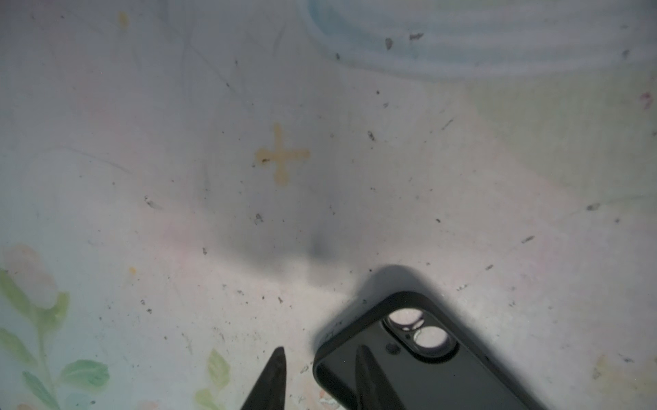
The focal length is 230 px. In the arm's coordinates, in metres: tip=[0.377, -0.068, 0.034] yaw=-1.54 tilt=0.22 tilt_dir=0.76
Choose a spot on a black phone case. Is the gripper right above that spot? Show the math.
Black phone case: pixel (452, 380)
Where the gripper would land: (325, 310)
Offset right in the image ≈ 0.068 m
Offset up in the image ≈ -0.032 m
Image right, in the arm's axes = (cos(yaw), sin(yaw)) = (cos(-1.54), sin(-1.54)) = (0.031, -1.000)
Image up, in the arm's axes = (-sin(yaw), cos(yaw)) = (1.000, 0.031)
Move = offset right · image right + offset up · image up = 0.068 · (0.031, -1.000) + (-0.032) · (1.000, 0.031) = (-0.030, -0.069) m
Target = tip + move = (0.377, -0.068) + (-0.030, -0.069) = (0.347, -0.137) m
Length of the move = √((-0.030)² + (-0.069)²) = 0.075 m
Lined up (within 0.02 m)? 0.075 ≥ 0.02, so no
